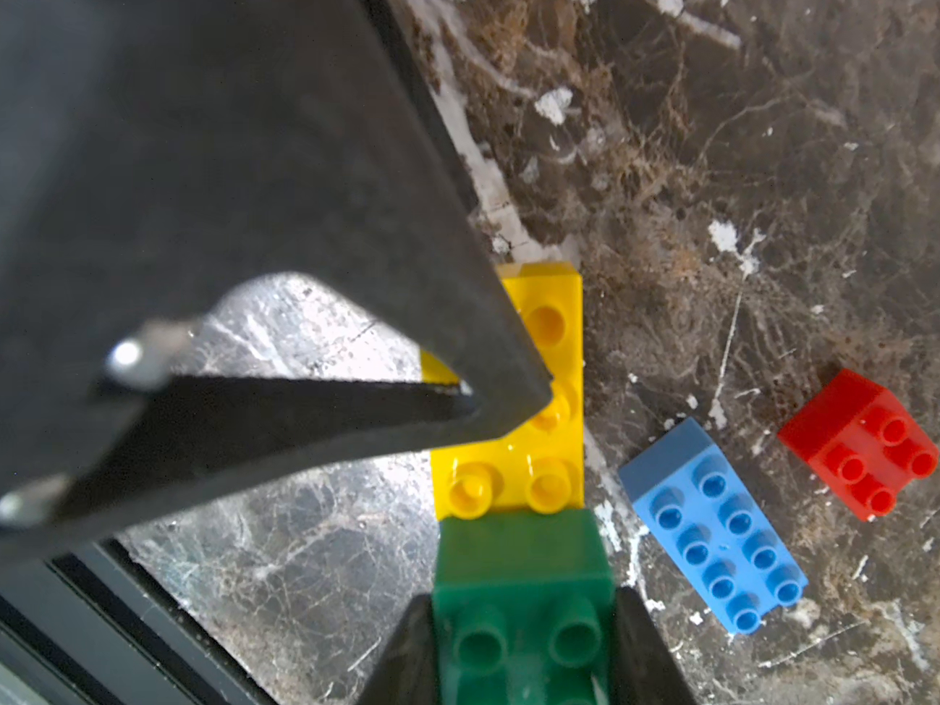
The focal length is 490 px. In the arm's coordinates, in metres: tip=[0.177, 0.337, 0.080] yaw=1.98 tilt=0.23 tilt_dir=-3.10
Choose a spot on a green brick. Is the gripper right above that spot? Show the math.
Green brick: at (521, 562)
Spot straight below the gripper: (528, 620)
Offset right in the image ≈ -0.002 m
Offset up in the image ≈ 0.015 m
Image right, in the arm's axes = (cos(yaw), sin(yaw)) = (cos(1.98), sin(1.98)) = (-0.398, 0.917)
Image up, in the arm's axes = (-sin(yaw), cos(yaw)) = (-0.917, -0.398)
Move = offset right × image right + offset up × image up = -0.002 × (-0.398, 0.917) + 0.015 × (-0.917, -0.398) = (-0.013, -0.008) m
Goal = tip + move = (0.177, 0.337) + (-0.013, -0.008) = (0.164, 0.329) m
Distance to move = √((-0.013)² + (-0.008)²) = 0.015 m
Lined up (within 0.02 m)? 0.015 < 0.02, so yes
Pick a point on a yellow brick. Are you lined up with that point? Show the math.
Yellow brick: at (510, 483)
Spot straight below the gripper: (528, 620)
Offset right in the image ≈ -0.003 m
Offset up in the image ≈ 0.022 m
Image right, in the arm's axes = (cos(yaw), sin(yaw)) = (cos(1.98), sin(1.98)) = (-0.398, 0.917)
Image up, in the arm's axes = (-sin(yaw), cos(yaw)) = (-0.917, -0.398)
Move = offset right × image right + offset up × image up = -0.003 × (-0.398, 0.917) + 0.022 × (-0.917, -0.398) = (-0.019, -0.012) m
Goal = tip + move = (0.177, 0.337) + (-0.019, -0.012) = (0.158, 0.325) m
Distance to move = √((-0.019)² + (-0.012)²) = 0.022 m
Lined up (within 0.02 m)? 0.022 ≥ 0.02, so no
